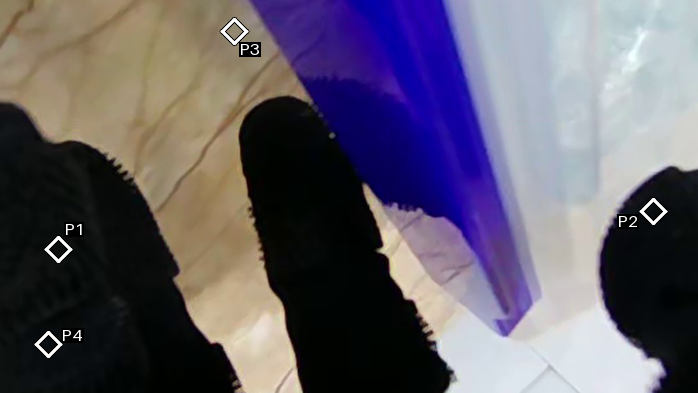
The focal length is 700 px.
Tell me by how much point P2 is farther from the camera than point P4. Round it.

3 cm

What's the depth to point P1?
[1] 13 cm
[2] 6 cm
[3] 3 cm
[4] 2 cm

[2]

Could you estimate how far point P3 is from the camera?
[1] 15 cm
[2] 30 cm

[1]

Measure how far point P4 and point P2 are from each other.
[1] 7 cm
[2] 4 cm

[1]

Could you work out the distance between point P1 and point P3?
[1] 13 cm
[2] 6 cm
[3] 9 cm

[3]

